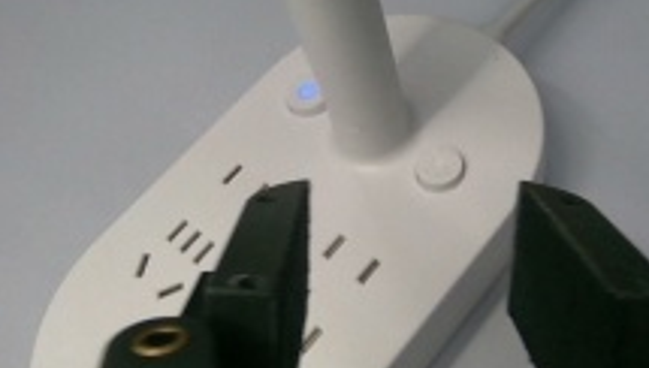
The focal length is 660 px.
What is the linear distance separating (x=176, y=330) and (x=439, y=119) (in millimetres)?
142

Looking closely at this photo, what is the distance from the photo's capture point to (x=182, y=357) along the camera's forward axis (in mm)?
66

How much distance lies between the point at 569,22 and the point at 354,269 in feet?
0.444

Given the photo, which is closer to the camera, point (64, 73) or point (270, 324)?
point (270, 324)

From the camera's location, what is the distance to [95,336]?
0.623 feet

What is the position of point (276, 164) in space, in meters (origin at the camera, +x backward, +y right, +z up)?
(-0.205, -0.015, 0.006)

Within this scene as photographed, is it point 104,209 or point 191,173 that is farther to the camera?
point 104,209

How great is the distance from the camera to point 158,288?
0.632 feet

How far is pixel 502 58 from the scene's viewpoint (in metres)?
0.206

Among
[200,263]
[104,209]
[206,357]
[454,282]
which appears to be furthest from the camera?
[104,209]

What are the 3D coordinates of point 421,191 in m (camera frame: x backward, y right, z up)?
(-0.187, 0.028, -0.002)

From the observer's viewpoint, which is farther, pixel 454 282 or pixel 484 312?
pixel 484 312

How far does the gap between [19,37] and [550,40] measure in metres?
0.248

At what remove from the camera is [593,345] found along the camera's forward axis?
0.248 ft

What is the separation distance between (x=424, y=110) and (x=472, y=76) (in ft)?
0.063

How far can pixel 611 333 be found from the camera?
0.071 m

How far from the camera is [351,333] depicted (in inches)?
6.70

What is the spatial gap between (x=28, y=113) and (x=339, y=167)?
0.168 m

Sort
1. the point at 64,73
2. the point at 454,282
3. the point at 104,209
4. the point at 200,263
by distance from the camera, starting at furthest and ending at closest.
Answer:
the point at 64,73 > the point at 104,209 > the point at 200,263 > the point at 454,282

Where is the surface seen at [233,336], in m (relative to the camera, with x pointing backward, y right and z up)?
(-0.073, -0.010, -0.017)

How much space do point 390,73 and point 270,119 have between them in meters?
0.054

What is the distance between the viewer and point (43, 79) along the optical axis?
0.304 m

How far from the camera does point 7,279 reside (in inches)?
9.82
